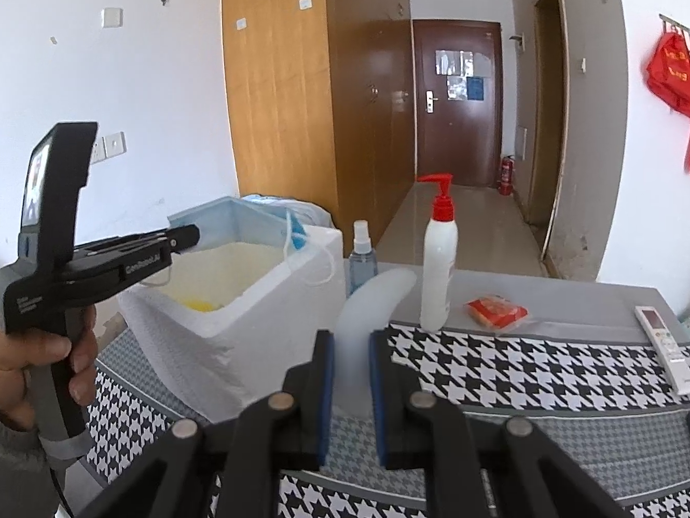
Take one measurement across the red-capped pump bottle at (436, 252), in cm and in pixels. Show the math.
Real span ≈ 4.0 cm
Edges: (423, 252), (457, 252)
Span in pixels = 457 − 423 = 34 px
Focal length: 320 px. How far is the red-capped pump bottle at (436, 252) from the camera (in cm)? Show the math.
Distance = focal length × real span ÷ span in pixels = 320 × 4.0 ÷ 34 = 37.6 cm
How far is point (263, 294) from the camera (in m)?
0.216
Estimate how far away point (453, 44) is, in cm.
289.6
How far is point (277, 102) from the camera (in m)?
1.362
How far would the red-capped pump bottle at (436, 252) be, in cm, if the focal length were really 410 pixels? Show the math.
Distance = focal length × real span ÷ span in pixels = 410 × 4.0 ÷ 34 = 48.2 cm
